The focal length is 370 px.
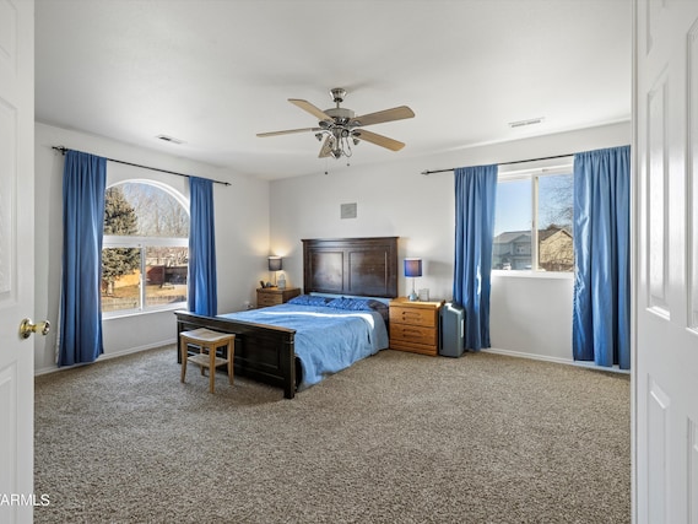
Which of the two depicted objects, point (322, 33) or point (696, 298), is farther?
point (322, 33)

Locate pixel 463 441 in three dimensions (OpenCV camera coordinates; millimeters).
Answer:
(774, 1223, 2587)

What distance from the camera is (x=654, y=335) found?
111 centimetres

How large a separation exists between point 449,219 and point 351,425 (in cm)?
324

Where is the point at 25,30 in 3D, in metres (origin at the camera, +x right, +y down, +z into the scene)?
(-1.10, -0.79, 1.23)

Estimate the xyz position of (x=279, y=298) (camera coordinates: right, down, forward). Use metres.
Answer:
(-1.17, 0.61, 6.15)

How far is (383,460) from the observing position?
7.60 ft

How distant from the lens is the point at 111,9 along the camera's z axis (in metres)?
2.08

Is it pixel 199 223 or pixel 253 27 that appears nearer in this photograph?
pixel 253 27

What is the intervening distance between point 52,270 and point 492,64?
470cm

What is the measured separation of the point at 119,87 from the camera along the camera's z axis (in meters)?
3.04

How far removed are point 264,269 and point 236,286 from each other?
728 millimetres

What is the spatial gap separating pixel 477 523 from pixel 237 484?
4.14 feet

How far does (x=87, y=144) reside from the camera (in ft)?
13.8

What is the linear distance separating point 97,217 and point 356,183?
3.52 metres

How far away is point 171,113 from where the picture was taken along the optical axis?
361 centimetres

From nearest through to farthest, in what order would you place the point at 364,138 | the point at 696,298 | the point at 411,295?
1. the point at 696,298
2. the point at 364,138
3. the point at 411,295

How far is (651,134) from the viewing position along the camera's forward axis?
113 cm

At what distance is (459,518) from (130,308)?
4604 millimetres

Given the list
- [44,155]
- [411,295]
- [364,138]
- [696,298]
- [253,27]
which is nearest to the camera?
[696,298]

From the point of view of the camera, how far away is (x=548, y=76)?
300 centimetres

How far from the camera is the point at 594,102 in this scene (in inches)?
139

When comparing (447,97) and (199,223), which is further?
(199,223)
